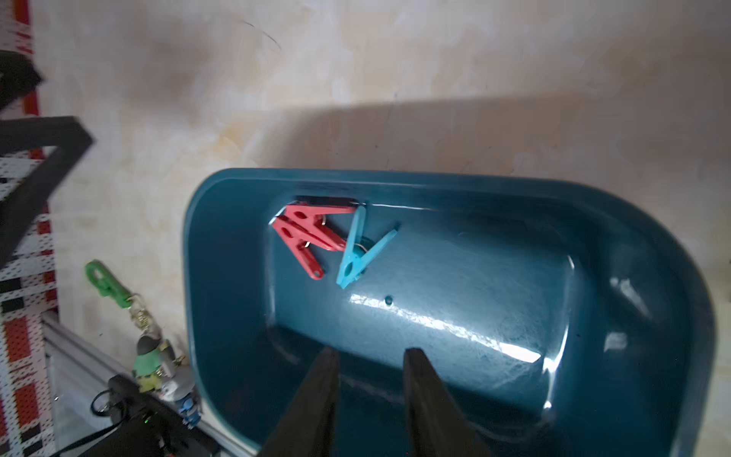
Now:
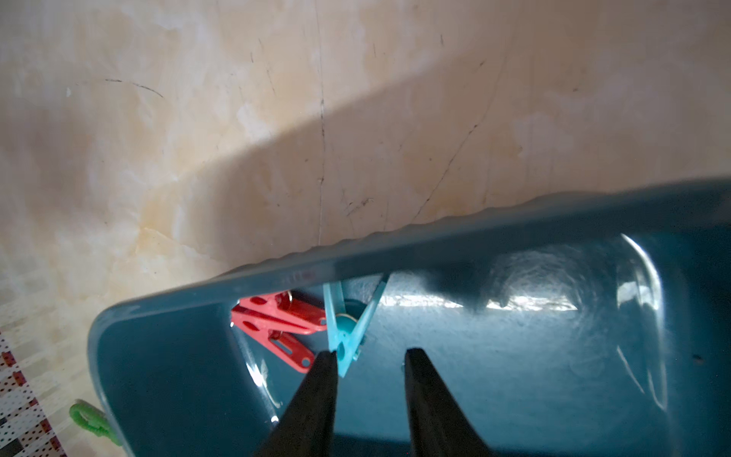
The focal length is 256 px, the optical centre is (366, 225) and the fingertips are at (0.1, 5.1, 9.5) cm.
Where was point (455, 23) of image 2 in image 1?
[497, 79]
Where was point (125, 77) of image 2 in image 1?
[257, 24]
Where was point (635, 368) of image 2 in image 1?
[541, 339]
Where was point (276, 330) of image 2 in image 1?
[305, 241]
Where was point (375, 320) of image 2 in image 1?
[380, 257]
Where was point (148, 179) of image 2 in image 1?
[243, 102]
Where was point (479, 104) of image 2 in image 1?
[496, 134]
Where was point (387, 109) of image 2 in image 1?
[437, 115]
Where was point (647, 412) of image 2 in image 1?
[541, 371]
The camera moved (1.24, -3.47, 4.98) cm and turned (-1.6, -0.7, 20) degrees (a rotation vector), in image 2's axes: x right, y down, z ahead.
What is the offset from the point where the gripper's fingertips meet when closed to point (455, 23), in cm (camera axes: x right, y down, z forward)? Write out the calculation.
Match in image 1: (497, 79)
Lens distortion: small, but non-square pixels can throw off triangulation
Estimated depth ≈ 9.6 cm
Right of the camera ≈ 3.3 cm
Down from the camera ≈ -7.1 cm
From the fingertips = (right, down, depth) − fingertips = (3.3, -7.1, 9.6) − (0.1, 5.1, 9.5) = (3.2, -12.2, 0.1) cm
Is that point where the fingertips would close? no
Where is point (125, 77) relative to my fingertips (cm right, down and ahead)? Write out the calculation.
Match in image 1: (257, 24)
Lens distortion: small, but non-square pixels can throw off triangulation
Estimated depth ≈ 15.4 cm
Right of the camera ≈ -14.6 cm
Down from the camera ≈ -8.3 cm
From the fingertips = (right, down, depth) − fingertips = (-14.6, -8.3, 15.4) − (0.1, 5.1, 9.5) = (-14.7, -13.4, 5.9) cm
Is that point where the fingertips would close? no
